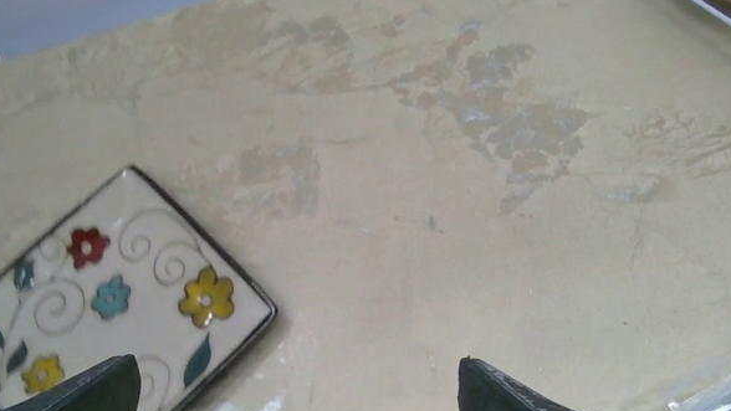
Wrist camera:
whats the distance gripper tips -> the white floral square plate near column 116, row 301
33.5 cm
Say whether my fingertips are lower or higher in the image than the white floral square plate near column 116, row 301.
lower
